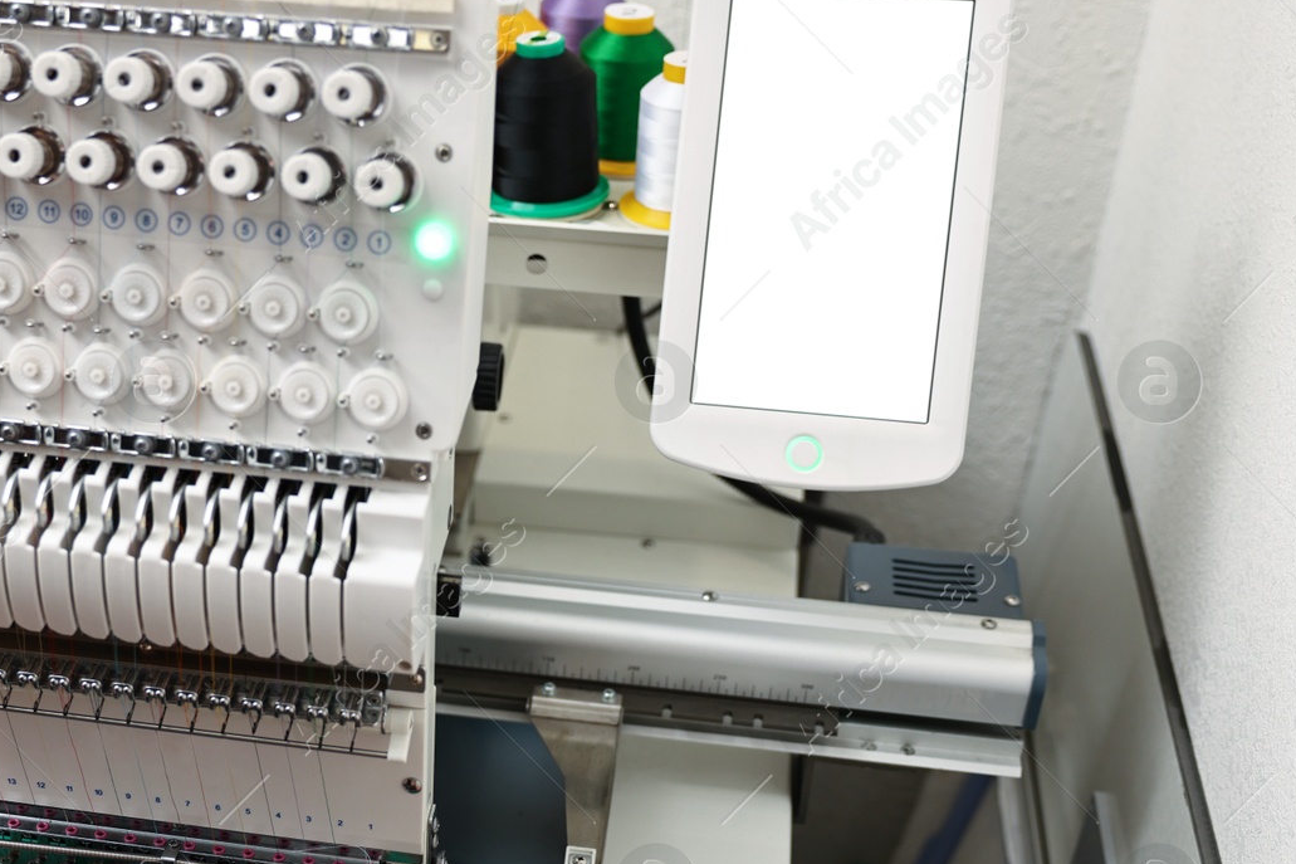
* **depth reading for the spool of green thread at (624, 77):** 1.20 m
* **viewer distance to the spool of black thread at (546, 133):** 1.16 m
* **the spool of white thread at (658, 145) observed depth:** 1.17 m
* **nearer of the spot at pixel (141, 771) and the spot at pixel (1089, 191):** the spot at pixel (141, 771)
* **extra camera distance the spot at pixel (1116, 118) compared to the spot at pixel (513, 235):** 0.23 m
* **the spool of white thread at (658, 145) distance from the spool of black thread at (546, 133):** 0.06 m
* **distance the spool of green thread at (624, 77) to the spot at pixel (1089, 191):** 0.45 m
